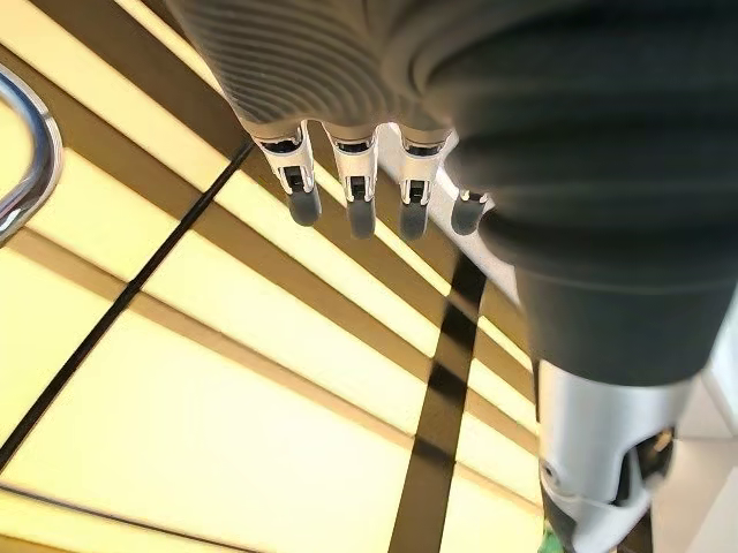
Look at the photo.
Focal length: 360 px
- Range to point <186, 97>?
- Point <186, 97> has a depth from the camera of 25.8 cm.
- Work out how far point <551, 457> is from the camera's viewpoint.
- The range from the camera to point <551, 457> is 7.6 cm.
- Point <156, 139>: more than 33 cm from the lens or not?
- no
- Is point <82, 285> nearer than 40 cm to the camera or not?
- yes
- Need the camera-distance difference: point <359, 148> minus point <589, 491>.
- The depth of point <359, 148> exceeds that of point <589, 491> by 4.2 cm.
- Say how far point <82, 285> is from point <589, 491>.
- As the crow flies, point <82, 285> to point <589, 491> is 24.2 cm.
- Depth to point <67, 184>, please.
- In this image, the depth of point <67, 184> is roughly 20.1 cm.
